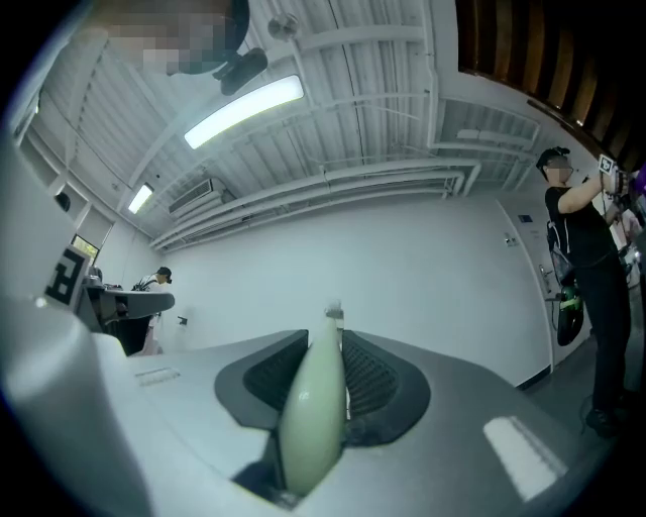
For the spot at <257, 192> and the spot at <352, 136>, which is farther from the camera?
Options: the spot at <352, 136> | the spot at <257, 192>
the spot at <257, 192>
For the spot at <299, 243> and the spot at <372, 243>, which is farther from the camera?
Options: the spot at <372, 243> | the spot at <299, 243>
the spot at <299, 243>
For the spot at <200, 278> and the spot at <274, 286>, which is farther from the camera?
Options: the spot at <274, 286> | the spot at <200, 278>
the spot at <200, 278>
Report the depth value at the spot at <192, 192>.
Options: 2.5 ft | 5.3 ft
5.3 ft
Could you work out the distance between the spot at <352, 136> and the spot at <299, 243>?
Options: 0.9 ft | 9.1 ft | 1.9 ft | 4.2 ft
4.2 ft
